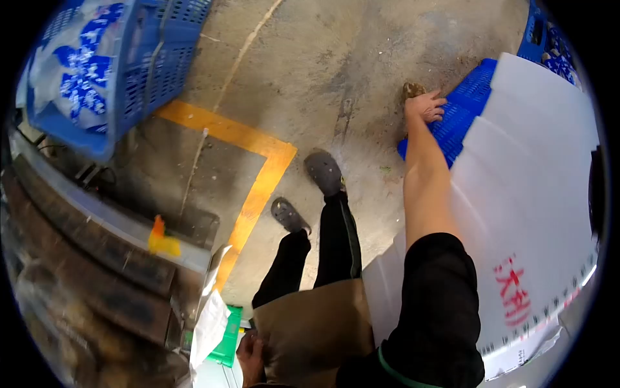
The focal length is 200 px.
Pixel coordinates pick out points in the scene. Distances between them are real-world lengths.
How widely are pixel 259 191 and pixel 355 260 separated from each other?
1.495 ft

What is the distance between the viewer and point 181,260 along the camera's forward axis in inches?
8.39

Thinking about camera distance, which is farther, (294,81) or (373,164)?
(373,164)

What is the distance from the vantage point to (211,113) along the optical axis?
1.775ft

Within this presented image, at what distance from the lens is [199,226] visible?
0.890 metres

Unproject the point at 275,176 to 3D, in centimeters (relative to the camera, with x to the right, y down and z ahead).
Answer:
(-9.6, -7.1, 72.2)

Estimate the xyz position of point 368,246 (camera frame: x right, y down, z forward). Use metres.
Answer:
(0.379, 0.285, 1.069)

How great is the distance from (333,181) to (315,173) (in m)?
0.066

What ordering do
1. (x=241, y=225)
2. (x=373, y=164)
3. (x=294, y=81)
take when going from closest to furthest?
(x=294, y=81), (x=373, y=164), (x=241, y=225)

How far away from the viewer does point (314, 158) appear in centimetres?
66.1

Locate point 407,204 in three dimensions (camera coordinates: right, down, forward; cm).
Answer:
(14.9, 1.2, 25.3)

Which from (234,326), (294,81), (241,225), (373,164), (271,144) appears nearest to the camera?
(294,81)

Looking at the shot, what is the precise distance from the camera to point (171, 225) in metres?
0.892

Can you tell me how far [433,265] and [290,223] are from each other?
67.0cm

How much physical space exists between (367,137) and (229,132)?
1.518 ft

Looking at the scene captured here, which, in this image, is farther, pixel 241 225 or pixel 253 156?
pixel 241 225

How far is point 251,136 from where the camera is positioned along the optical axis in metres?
0.612

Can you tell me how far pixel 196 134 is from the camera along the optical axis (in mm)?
577

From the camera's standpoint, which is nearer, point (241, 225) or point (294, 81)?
point (294, 81)

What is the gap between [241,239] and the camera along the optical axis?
3.189 feet

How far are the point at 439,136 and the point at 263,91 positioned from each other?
0.542 metres

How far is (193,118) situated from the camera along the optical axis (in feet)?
1.775

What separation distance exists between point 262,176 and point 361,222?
51.5 centimetres
